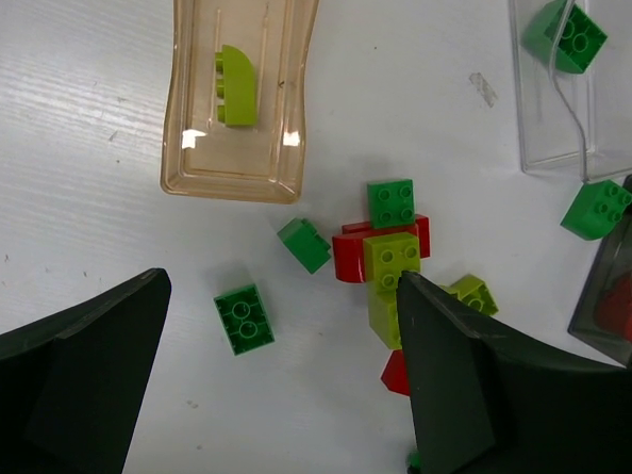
Operator: Fingertips to the green lego near 593,216: how far?
Robot: My estimate: 32.3 centimeters.
Operator: find the forward offset of the yellow-green lego near 235,85 from the fingertips along the gripper's axis
Robot: Still 15.2 centimeters.
Operator: Is the gripper to the left of the yellow-green lego near 235,85 in the image?
Robot: nope
